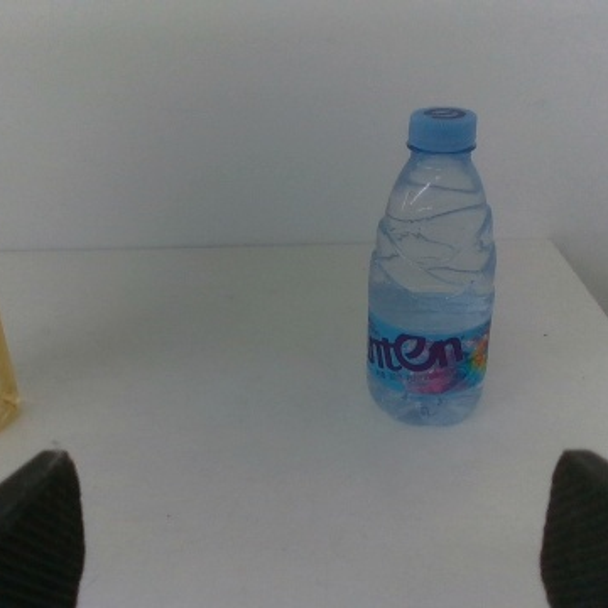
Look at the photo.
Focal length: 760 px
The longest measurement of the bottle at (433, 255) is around 0.165 m.
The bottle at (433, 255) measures 0.059 m across.
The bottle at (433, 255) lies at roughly 0.366 m from the camera.
